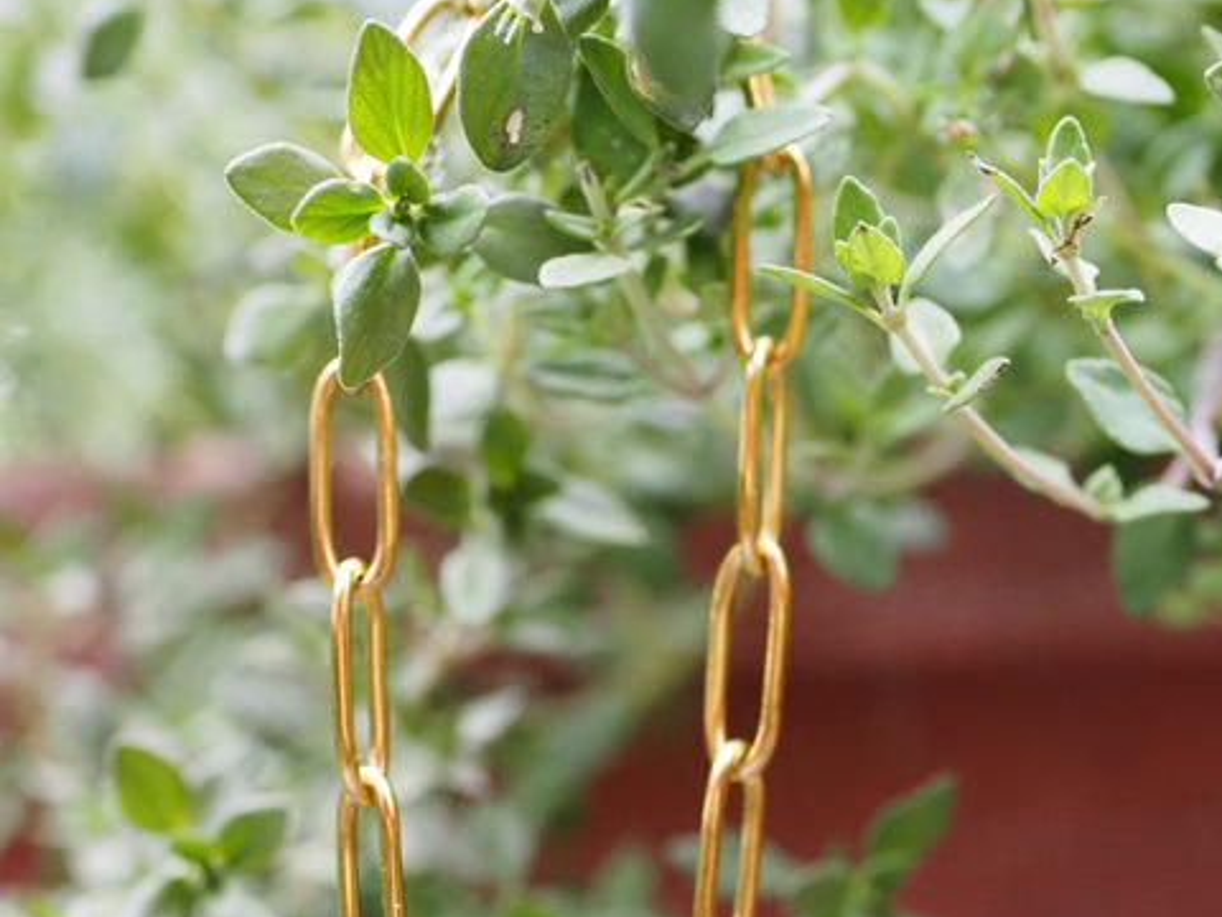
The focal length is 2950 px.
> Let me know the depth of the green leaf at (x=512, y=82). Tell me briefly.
Close to 29.3 centimetres.
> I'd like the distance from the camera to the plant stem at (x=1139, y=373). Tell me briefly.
Maybe 29.7 centimetres.
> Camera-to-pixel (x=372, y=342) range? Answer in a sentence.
I'd estimate 29.1 centimetres.
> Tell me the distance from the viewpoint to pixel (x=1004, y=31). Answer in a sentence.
I'd say 33.4 centimetres.
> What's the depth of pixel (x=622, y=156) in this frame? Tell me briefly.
Looks like 31.0 centimetres.
